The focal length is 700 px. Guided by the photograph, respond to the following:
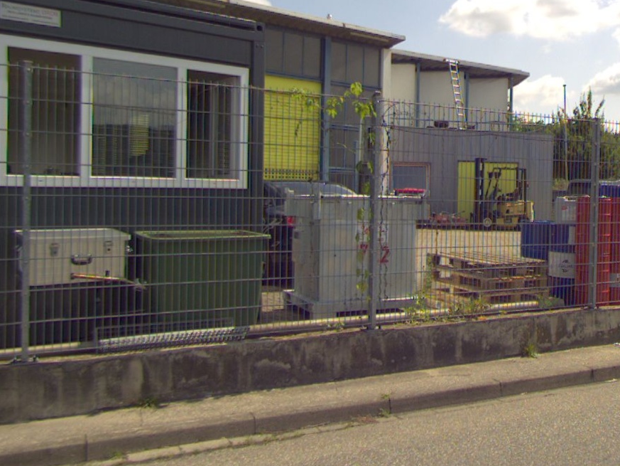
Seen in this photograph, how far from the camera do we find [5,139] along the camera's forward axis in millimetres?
4913

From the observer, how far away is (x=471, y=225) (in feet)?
72.7

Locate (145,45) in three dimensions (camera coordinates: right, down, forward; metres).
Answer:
(-1.34, -1.51, 6.17)

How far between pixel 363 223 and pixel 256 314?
149 centimetres

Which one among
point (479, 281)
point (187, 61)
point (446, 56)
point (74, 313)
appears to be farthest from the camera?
point (446, 56)

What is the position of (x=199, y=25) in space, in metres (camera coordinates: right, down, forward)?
(-0.94, -1.75, 6.37)

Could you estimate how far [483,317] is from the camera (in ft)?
20.6

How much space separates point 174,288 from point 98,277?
546 mm

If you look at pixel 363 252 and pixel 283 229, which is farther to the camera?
pixel 283 229

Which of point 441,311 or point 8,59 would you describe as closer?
point 8,59

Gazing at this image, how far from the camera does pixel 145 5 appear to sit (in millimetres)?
6141

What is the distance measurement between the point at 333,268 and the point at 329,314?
1.24 ft

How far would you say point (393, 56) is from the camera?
2575 cm

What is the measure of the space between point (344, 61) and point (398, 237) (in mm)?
19796

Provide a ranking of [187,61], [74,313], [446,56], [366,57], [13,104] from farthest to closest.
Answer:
[446,56] > [366,57] > [187,61] > [74,313] > [13,104]

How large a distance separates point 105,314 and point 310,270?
189 cm

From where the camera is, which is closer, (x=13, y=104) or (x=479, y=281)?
(x=13, y=104)

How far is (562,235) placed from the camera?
300 inches

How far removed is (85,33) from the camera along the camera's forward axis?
19.3 ft

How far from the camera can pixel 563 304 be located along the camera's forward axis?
666 centimetres

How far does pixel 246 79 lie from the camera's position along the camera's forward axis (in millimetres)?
6587

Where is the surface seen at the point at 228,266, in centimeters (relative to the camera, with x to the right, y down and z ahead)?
(-62, 25, 580)

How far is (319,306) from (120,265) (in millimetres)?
1725
